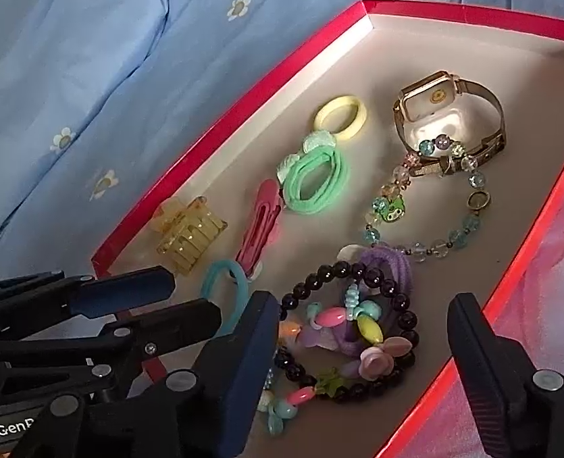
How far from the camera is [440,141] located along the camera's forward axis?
7.33 inches

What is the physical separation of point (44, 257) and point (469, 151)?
0.45m

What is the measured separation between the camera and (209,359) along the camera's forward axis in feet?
0.30

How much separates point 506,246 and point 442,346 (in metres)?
0.05

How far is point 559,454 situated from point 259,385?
6.9 centimetres

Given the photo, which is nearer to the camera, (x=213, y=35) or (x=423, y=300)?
(x=423, y=300)

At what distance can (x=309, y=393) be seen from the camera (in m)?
0.15

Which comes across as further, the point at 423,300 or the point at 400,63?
the point at 400,63

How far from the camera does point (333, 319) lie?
0.16 metres

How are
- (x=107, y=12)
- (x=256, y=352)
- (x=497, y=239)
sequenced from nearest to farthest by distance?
(x=256, y=352), (x=497, y=239), (x=107, y=12)

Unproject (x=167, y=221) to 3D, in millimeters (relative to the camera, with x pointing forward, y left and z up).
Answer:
(241, 68, 4)

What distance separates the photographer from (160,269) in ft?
0.71

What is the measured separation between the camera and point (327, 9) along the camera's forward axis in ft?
1.37

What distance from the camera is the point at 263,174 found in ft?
0.86

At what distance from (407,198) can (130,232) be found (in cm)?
17.6

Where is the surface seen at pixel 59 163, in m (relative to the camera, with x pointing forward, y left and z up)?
(0.587, 0.357, 0.093)

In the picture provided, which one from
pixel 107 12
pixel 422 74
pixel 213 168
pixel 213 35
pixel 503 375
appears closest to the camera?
pixel 503 375

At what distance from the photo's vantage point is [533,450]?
2.28 inches

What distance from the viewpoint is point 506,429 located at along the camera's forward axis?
64 mm

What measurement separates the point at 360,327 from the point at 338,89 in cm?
18.6

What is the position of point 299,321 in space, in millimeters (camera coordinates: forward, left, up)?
(173, -7, -39)

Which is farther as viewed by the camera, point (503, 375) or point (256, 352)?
point (256, 352)
